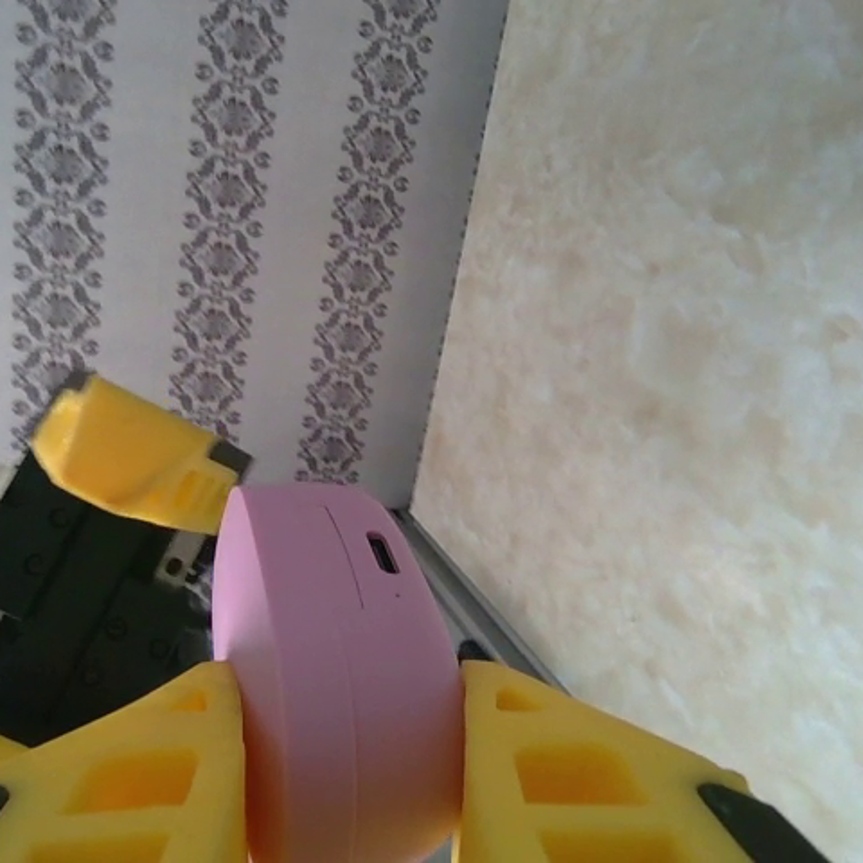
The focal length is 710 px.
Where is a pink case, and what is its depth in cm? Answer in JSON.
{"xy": [337, 646], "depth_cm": 8.1}
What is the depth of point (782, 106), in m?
0.334
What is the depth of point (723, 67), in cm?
36.8
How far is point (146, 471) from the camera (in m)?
0.172
